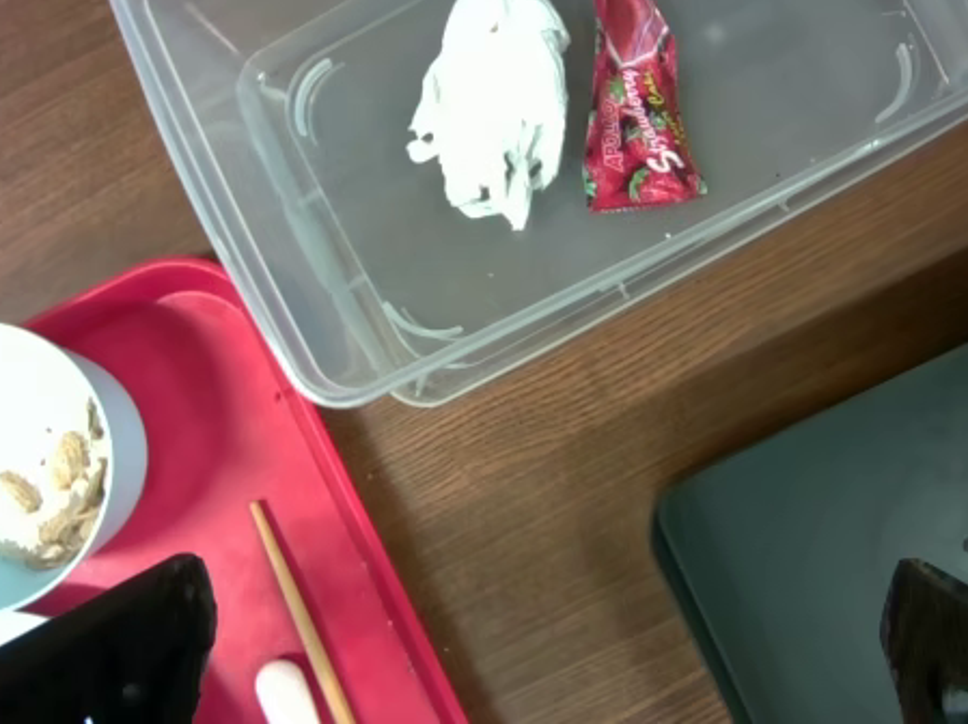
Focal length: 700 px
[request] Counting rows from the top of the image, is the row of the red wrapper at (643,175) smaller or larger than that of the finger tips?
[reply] The row number is smaller for the red wrapper at (643,175).
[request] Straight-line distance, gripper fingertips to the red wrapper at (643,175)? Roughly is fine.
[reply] Close to 24 cm.
